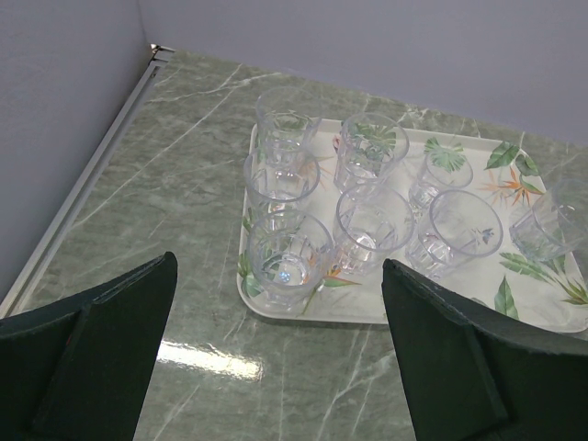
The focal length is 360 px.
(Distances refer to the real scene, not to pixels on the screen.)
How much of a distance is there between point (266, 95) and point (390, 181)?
23.6 cm

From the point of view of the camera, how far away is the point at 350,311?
41.6 centimetres

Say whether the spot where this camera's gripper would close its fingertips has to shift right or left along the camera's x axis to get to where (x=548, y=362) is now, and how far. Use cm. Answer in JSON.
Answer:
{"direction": "right", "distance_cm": 4.3}

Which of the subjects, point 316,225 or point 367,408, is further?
point 316,225

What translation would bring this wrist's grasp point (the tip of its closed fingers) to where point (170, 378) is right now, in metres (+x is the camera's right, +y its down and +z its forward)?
(-0.118, 0.139, 0.212)

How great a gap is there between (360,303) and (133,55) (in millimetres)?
528

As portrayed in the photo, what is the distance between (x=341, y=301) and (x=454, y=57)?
422 mm

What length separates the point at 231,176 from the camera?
1.621 feet

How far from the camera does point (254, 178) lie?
48.0 centimetres

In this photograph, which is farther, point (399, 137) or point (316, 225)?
point (399, 137)

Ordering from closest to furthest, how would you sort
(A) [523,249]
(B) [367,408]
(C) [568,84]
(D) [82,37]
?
(B) [367,408], (D) [82,37], (A) [523,249], (C) [568,84]

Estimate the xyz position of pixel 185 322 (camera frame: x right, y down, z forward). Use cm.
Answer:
(-11.7, 10.9, 38.9)

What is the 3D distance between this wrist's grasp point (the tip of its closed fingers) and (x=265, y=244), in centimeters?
29.0

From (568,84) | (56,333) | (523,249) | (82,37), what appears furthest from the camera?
(568,84)

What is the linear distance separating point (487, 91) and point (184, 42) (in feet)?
1.702

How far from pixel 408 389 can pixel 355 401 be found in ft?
0.953

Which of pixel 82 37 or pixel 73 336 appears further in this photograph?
pixel 82 37

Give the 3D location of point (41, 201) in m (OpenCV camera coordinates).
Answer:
(-0.306, -0.026, 0.433)

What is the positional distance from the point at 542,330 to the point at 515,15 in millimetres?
574

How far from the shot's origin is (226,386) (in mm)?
364

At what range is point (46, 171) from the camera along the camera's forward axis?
1.425 ft

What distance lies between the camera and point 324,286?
42.7 cm

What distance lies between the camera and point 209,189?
0.479m

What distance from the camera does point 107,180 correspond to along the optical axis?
0.465 meters

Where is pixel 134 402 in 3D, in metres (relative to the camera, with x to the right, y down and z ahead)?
(-0.050, 0.057, 0.113)

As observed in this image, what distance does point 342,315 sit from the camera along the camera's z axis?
411 mm

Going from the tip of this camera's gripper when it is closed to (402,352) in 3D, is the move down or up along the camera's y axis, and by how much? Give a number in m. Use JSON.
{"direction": "down", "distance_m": 0.026}
